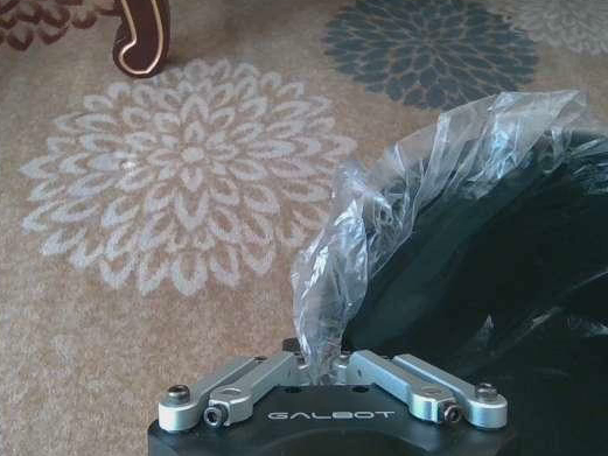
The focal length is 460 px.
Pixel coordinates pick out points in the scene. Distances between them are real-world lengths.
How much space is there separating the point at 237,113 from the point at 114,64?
0.797 ft

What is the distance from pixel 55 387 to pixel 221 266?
20.6cm

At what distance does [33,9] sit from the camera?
843 millimetres

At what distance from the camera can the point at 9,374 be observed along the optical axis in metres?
0.442

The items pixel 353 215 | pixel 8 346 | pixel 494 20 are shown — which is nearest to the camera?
pixel 353 215

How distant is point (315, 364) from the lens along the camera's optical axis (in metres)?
0.173

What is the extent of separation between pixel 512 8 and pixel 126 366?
3.044 feet

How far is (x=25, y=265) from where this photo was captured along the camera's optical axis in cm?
51.8

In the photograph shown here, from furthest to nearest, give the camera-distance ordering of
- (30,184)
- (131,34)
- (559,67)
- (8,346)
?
1. (559,67)
2. (131,34)
3. (30,184)
4. (8,346)

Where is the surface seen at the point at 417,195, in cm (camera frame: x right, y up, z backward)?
(4.5, 1.3, -18.5)

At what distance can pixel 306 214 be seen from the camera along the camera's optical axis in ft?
1.904

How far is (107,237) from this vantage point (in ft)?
1.792

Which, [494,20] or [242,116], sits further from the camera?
[494,20]

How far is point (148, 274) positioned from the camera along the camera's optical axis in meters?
0.518

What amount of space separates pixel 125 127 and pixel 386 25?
50.6 cm

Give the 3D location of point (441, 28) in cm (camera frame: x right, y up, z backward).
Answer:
(25.1, 36.4, -85.2)

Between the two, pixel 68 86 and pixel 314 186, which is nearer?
pixel 314 186

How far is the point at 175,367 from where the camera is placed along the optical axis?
0.454 m

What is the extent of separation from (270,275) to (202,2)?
62.1 centimetres

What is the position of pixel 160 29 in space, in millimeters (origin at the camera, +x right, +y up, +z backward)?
(-213, 295, -683)

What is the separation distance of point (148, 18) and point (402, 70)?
404 mm

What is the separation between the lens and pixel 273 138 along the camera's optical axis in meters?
0.661

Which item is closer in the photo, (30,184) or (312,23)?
(30,184)
